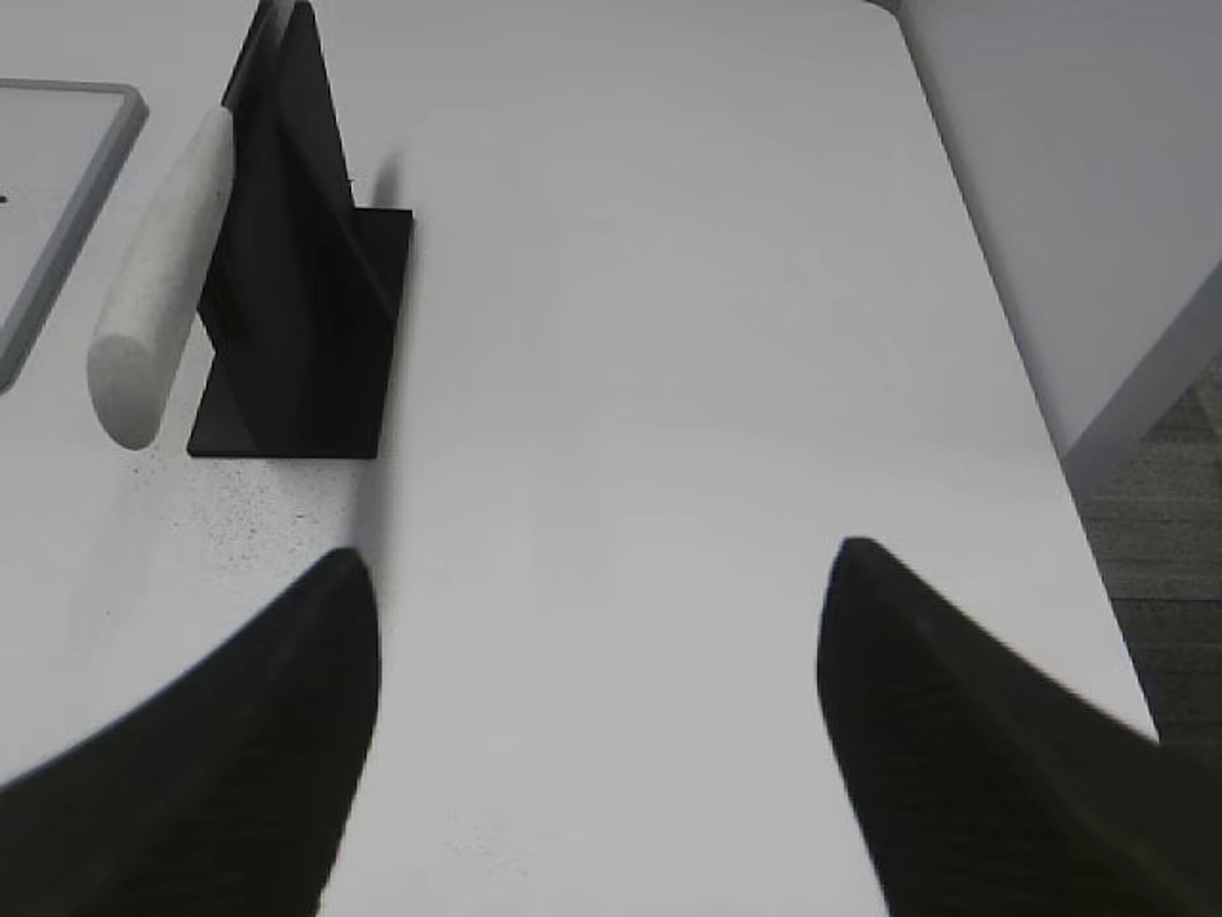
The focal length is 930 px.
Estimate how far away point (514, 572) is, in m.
0.378
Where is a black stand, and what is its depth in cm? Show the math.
Pixel: (302, 291)
Opposite edges: (283, 456), (328, 83)
Span in the image = √((328 − 283)² + (456 − 83)²) = 376 px
Physical span ≈ 17.2 cm
Depth = focal length × physical span ÷ span in the image = 930 × 17.2 ÷ 376 = 42.5 cm
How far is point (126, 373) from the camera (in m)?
0.247
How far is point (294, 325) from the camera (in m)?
0.382
